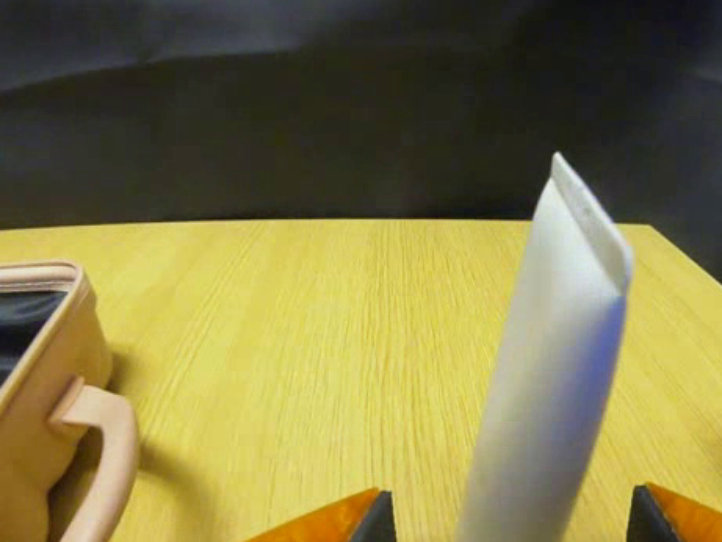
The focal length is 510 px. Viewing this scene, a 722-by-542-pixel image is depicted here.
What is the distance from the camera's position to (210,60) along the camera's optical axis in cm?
40.6

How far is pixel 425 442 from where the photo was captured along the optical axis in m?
0.233

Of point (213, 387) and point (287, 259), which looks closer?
point (213, 387)

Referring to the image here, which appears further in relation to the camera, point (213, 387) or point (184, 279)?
point (184, 279)

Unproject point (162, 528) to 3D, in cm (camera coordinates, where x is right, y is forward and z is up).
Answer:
(-10.5, 19.1, -12.9)

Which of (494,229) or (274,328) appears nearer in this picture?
(274,328)

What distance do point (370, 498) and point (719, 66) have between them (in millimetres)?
516

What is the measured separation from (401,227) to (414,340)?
182 mm

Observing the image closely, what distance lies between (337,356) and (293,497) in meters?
0.111

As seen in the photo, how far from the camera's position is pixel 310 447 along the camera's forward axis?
0.234m

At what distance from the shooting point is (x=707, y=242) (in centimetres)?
46.3

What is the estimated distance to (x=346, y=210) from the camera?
48.0 cm

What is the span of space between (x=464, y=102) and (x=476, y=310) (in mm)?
219

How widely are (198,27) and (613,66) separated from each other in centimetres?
39.0

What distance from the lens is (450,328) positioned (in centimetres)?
32.3

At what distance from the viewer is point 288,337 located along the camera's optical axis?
1.047 ft

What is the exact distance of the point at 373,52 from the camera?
399 mm

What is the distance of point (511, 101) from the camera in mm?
413

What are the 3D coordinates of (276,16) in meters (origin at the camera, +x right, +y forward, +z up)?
(-0.094, 0.386, 0.249)

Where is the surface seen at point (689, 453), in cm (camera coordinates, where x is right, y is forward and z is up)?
(16.6, 20.2, -11.2)

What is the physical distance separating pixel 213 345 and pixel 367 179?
0.765 feet
